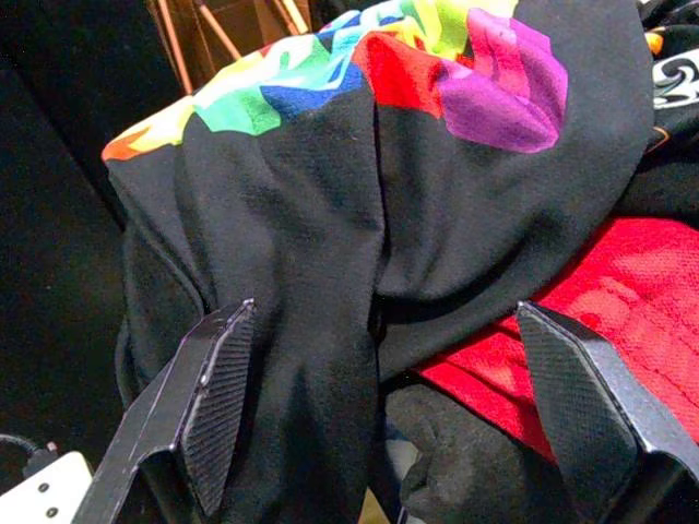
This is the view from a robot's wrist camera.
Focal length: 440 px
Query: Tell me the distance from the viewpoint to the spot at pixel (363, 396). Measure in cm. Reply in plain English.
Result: It's about 13.6 centimetres away.
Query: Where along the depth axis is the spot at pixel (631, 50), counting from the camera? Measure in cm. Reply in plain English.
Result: Maybe 15.8 centimetres.
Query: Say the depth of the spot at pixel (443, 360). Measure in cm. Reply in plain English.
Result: Somewhere near 15.8 centimetres.
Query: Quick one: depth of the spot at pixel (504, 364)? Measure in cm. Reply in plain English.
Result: Around 14.7 centimetres.
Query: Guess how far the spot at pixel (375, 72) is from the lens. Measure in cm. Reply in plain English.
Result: Close to 14.8 centimetres.
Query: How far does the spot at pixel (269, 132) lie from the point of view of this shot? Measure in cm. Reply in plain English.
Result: The depth is 15.6 centimetres.
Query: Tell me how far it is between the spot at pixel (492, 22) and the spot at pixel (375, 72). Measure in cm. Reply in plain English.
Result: Around 5.0 centimetres, point to point.
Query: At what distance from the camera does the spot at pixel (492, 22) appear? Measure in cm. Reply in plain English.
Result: The spot at pixel (492, 22) sits about 15.9 centimetres away.
